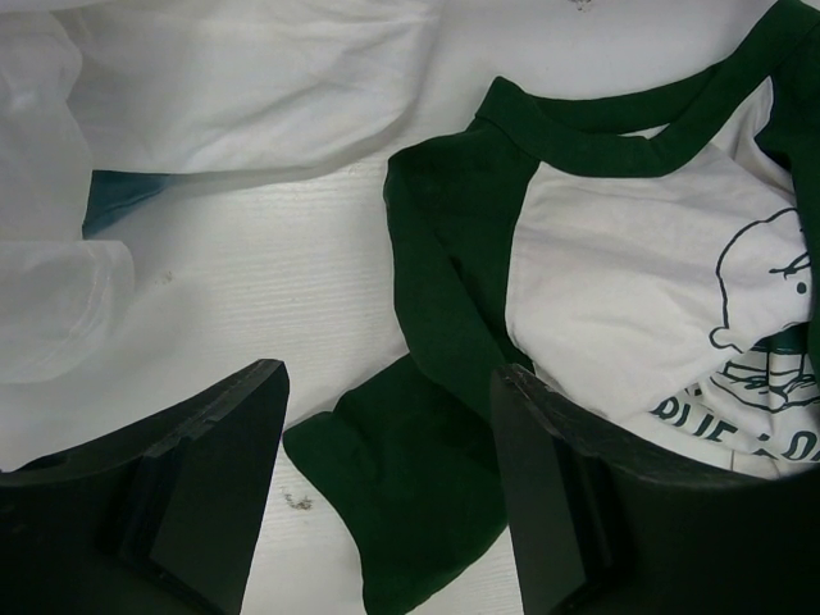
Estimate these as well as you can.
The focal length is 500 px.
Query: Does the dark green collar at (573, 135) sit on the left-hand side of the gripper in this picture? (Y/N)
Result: N
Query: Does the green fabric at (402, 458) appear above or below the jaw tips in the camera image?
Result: below
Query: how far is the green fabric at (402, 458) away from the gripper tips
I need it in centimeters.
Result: 15.6
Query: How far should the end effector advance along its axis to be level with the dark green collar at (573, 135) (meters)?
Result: 0.188
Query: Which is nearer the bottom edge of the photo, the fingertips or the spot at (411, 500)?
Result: the spot at (411, 500)
